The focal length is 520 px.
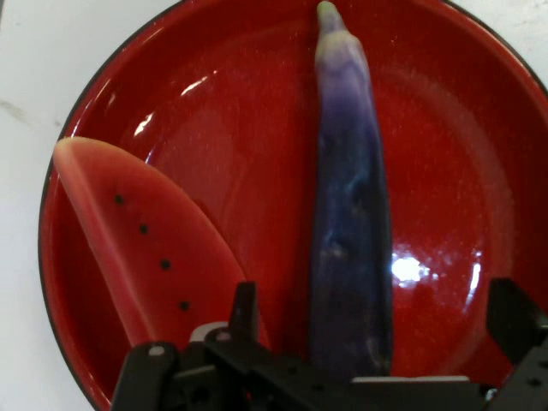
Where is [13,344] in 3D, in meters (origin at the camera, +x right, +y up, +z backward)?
(-0.136, -0.073, -0.272)

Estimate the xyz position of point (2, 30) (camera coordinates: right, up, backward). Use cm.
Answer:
(-15.8, 10.2, -30.4)

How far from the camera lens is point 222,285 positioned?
0.229 meters

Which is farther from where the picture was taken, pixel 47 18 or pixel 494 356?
pixel 47 18

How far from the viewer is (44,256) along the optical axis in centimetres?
23.9

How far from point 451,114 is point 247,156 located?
10.6cm

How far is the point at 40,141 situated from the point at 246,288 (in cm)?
18.4

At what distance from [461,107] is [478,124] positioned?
1.2 cm

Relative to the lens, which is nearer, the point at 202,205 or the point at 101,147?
the point at 101,147

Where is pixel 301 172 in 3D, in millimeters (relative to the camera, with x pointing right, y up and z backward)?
(14, 17, -268)

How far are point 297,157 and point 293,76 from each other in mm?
45

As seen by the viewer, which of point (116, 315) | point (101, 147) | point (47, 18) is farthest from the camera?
point (47, 18)

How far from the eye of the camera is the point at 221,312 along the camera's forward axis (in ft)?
0.719

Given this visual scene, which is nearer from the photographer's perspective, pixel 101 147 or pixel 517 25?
pixel 101 147

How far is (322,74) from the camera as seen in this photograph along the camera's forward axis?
0.812 feet

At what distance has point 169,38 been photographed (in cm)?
26.0

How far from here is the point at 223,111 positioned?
0.277m

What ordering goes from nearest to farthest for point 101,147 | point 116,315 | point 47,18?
1. point 101,147
2. point 116,315
3. point 47,18

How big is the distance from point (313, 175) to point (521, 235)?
0.334ft

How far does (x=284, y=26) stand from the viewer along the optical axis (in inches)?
10.68

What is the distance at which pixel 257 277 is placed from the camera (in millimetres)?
260

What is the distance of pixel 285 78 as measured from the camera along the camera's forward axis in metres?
0.277

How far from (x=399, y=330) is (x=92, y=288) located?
14.9 centimetres
